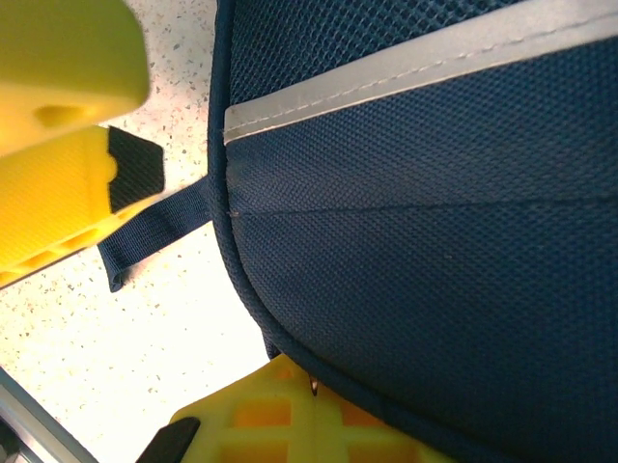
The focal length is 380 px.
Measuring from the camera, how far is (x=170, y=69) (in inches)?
8.69

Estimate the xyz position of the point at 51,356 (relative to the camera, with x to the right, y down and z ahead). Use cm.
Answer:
(-17.7, 8.3, 25.6)

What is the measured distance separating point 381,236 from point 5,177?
0.311 ft

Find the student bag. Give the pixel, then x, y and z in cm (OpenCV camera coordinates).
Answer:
[435,241], at (2.0, 0.1, 6.0)

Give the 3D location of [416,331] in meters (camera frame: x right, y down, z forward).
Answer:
(0.017, 0.016, 0.061)

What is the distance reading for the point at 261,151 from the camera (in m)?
0.086

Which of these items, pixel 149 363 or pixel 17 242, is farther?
pixel 149 363

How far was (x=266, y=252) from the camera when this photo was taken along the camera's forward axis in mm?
83

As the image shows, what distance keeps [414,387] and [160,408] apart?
8.68 inches

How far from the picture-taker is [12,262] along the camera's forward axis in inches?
3.58

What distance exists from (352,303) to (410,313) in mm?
11

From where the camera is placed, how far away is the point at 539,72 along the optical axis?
5.3 cm

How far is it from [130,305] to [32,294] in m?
0.083

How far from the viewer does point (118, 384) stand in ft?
0.793

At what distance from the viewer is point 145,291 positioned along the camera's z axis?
9.16 inches

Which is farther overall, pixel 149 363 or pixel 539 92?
pixel 149 363

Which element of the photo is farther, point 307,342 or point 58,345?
point 58,345

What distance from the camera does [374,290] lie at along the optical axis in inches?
2.60
